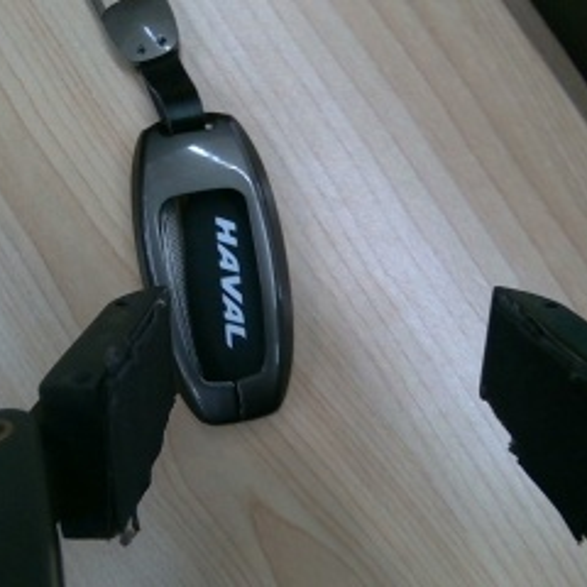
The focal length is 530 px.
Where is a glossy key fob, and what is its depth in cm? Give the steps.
Position in the image: (209, 238)
Edge pixels: (185, 134), (249, 418)
Size in pixels = sqrt((249 - 185)^2 + (418 - 134)^2) = 291 px
Actual size ≈ 8.2 cm
Distance = focal length * actual size / size in pixels = 530 * 8.2 / 291 = 14.9 cm
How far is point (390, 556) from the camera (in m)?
0.17
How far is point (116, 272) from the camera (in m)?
0.16
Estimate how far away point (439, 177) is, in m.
0.17
